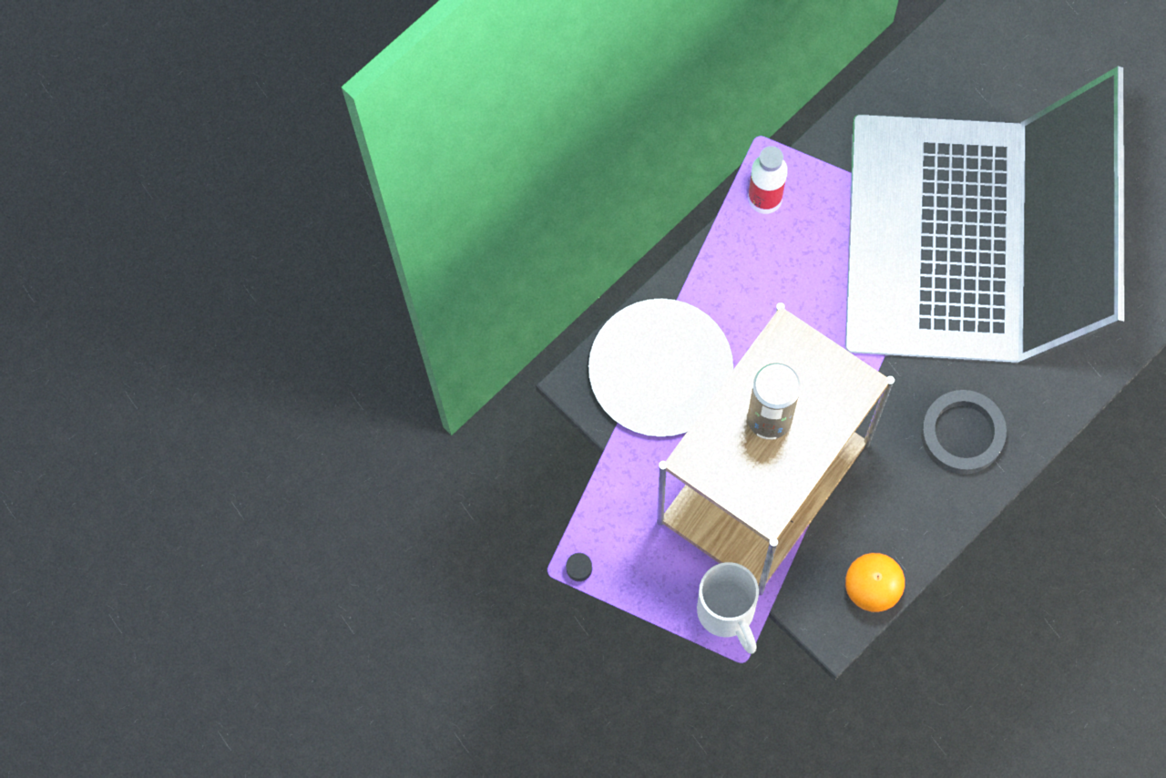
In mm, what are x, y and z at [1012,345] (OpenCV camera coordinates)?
(556, -56, 2848)

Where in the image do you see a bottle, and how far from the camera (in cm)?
(767, 180), 282.3 cm

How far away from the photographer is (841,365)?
2.565 metres

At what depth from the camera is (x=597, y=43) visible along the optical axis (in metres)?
2.857

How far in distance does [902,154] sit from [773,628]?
3.200 ft

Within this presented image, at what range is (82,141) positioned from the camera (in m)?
3.877

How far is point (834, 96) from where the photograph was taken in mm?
3871

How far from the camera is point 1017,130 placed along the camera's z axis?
2936mm

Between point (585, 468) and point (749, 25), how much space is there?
2.691 ft

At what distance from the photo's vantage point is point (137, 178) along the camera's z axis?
12.645ft

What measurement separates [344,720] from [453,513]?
384 millimetres

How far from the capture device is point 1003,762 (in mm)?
3525

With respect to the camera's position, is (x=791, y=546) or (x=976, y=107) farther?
(x=976, y=107)

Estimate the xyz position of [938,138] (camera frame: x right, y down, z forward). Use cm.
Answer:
(47.5, -33.5, 293.6)

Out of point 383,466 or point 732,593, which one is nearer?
point 732,593

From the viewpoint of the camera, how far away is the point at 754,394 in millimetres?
2423

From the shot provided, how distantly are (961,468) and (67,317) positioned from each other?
67.00 inches

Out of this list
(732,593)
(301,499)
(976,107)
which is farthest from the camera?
(301,499)
